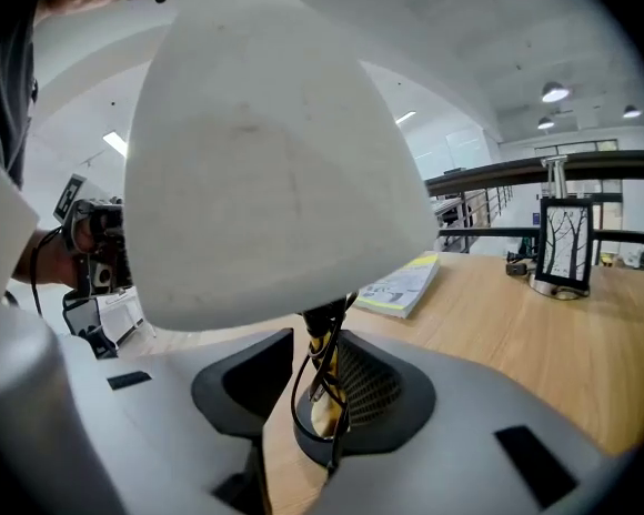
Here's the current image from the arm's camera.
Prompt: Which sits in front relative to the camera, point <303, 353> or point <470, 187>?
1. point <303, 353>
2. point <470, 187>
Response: 1

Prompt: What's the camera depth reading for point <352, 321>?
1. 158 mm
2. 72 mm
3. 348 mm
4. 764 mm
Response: 3

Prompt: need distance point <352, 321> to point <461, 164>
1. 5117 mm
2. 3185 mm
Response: 1

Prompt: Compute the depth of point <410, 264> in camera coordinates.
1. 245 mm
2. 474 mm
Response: 2

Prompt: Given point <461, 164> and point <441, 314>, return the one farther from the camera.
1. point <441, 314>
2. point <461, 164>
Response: 2

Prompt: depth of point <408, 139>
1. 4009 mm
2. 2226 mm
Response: 1

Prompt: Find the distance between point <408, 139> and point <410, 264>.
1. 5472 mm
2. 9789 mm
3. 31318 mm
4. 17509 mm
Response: 1

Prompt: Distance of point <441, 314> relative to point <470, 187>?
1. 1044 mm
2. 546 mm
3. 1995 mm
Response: 2

